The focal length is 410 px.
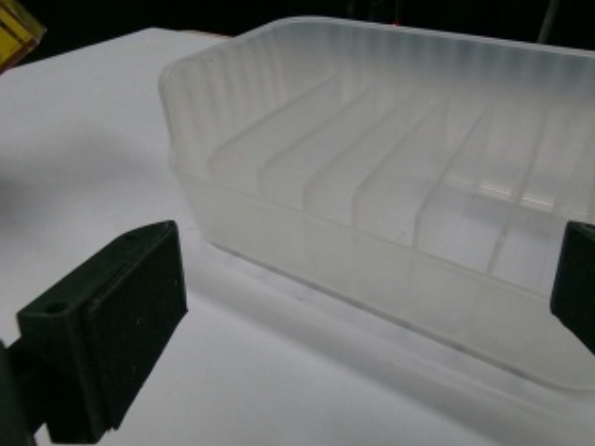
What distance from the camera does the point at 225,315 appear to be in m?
0.210

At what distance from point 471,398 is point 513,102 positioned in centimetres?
16.5

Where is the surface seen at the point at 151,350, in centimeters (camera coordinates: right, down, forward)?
(-2.7, 2.4, 8.0)

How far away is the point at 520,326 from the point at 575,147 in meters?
0.137

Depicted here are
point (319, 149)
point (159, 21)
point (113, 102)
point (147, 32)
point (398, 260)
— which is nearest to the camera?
point (398, 260)

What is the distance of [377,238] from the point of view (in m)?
0.155

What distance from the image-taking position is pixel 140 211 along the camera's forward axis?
0.280 meters

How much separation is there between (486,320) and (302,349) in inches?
3.28

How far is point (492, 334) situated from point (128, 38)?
0.616 m

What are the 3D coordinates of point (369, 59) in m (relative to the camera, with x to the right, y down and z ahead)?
(0.047, -0.105, 0.259)

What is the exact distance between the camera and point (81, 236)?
0.265 metres

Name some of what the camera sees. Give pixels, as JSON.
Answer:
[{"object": "tray", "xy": [458, 174]}]

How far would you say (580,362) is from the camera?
14.2 cm

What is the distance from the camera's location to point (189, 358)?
0.193 m

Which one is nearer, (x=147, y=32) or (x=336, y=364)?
(x=336, y=364)

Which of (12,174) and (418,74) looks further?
(12,174)

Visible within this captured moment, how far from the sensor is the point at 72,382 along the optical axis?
0.062 m

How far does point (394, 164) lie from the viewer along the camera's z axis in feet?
0.631
